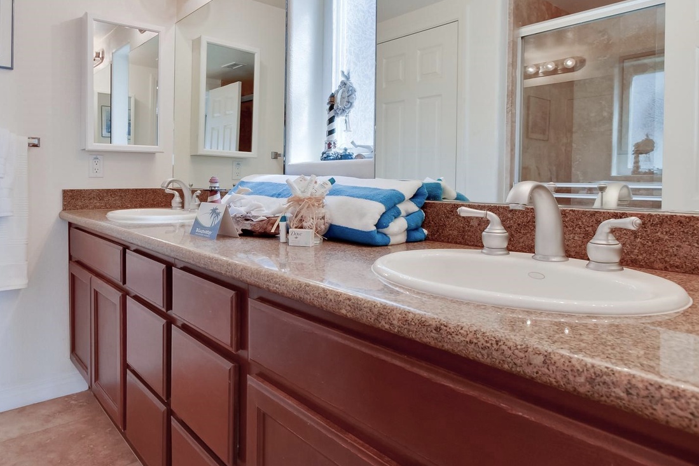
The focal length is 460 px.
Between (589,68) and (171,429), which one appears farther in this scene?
(171,429)

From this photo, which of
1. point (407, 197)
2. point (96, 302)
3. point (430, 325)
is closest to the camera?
point (430, 325)

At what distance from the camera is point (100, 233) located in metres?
1.72

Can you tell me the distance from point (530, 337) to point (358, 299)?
23 cm

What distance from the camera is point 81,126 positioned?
2.16m

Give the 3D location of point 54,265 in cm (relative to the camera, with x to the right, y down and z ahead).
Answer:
(-146, 16, 217)

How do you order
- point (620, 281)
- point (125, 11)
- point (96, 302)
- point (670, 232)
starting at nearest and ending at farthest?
point (620, 281)
point (670, 232)
point (96, 302)
point (125, 11)

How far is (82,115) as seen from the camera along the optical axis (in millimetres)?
2144

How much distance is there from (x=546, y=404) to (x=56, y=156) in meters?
2.36

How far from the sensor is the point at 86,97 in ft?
6.92

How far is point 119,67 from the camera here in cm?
222

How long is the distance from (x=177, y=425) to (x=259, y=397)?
477 mm

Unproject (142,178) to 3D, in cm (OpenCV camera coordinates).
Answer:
(-115, -31, 243)

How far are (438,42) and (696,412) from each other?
3.65 ft

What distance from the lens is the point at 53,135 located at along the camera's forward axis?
6.85ft

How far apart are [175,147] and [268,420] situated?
2.00 meters

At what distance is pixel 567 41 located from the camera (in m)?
1.02

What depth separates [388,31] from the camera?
1.43 metres

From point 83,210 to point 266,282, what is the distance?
1820 millimetres

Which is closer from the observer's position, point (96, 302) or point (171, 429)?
point (171, 429)

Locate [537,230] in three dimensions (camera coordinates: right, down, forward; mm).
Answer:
(362, -10, 936)

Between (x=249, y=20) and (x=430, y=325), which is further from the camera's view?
(x=249, y=20)

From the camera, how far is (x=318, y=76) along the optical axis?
5.67 ft
